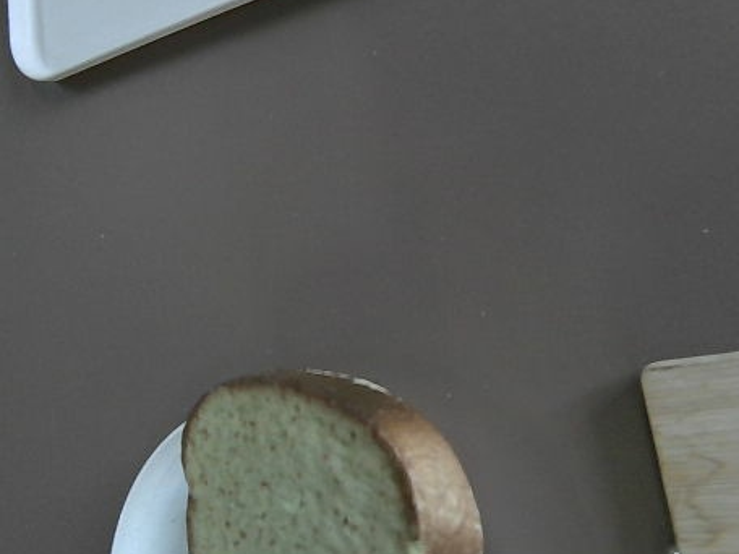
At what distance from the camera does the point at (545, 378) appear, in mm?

Approximately 295 millimeters.

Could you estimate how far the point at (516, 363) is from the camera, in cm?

Approximately 30.1 centimeters.

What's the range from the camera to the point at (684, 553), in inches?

Approximately 9.8 inches.

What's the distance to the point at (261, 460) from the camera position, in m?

Approximately 0.199 meters.

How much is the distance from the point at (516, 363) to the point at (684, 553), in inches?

Approximately 3.5 inches.

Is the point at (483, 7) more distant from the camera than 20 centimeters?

Yep.

